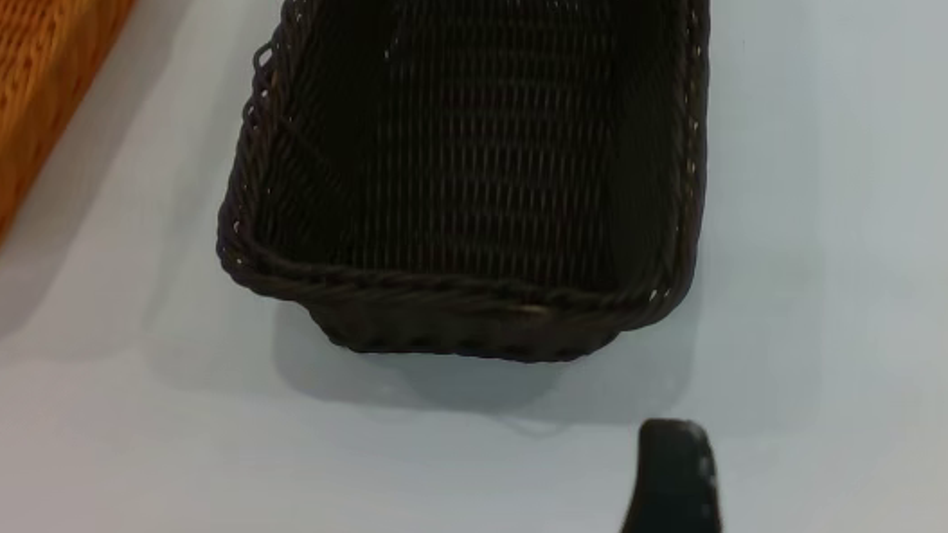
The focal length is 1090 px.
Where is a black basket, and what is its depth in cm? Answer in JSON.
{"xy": [493, 99], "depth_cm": 60.3}
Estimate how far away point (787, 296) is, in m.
0.537
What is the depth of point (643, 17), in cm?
60.8
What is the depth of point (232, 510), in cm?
48.2
